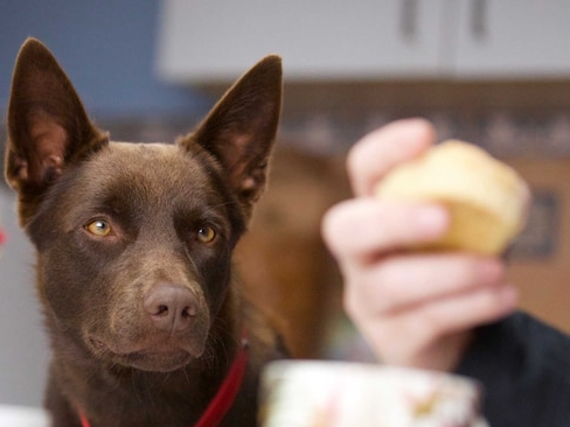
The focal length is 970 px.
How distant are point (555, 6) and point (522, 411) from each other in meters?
2.08

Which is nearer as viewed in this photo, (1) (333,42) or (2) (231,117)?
(2) (231,117)

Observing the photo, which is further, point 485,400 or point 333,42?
point 333,42

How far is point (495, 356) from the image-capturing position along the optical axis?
0.69 meters

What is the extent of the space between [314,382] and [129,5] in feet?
7.77

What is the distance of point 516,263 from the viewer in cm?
268

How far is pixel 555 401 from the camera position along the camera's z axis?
741mm

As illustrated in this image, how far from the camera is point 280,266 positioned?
124 cm

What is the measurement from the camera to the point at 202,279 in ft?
2.13

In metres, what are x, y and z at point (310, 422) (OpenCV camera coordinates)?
(0.01, 0.09, 0.42)

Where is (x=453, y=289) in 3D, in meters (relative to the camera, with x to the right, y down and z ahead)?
(0.09, 0.04, 0.54)

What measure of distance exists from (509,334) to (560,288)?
2.04m

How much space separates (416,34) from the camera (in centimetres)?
269

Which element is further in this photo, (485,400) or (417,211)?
(485,400)

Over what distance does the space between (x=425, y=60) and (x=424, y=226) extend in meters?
2.25

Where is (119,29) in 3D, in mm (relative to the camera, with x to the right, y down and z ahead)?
(-444, -494, 2610)

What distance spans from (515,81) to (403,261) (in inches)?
88.1

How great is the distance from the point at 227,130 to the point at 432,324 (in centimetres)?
17

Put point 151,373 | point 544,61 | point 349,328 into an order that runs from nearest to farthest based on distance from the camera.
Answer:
point 151,373
point 349,328
point 544,61

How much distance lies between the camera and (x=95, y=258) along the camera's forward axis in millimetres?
666

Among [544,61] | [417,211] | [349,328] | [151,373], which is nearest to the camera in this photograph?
[417,211]

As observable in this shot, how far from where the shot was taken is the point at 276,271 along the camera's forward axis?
1166 mm

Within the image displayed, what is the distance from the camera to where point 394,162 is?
57 centimetres
